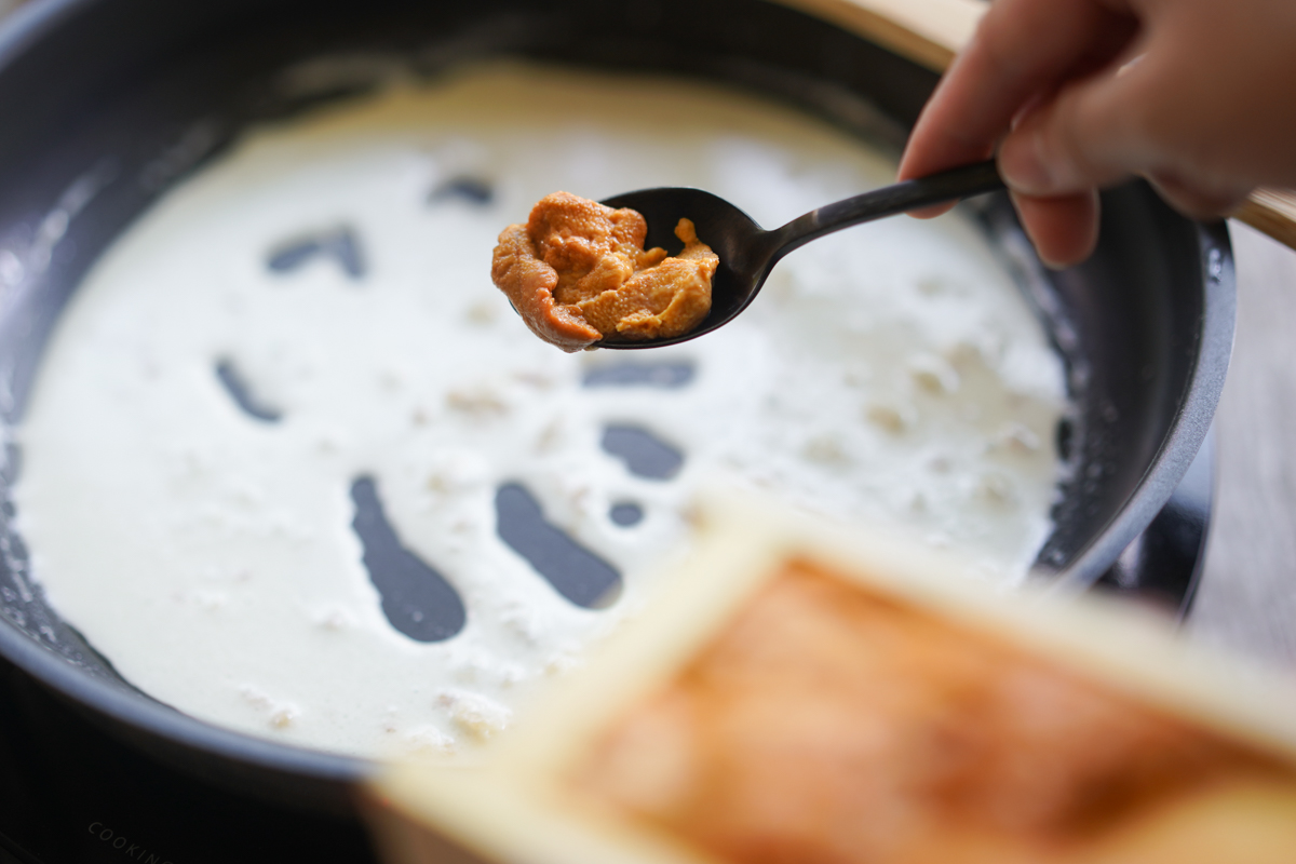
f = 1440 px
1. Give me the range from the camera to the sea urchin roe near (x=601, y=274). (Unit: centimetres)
28 centimetres
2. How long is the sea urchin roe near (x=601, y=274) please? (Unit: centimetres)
4 centimetres
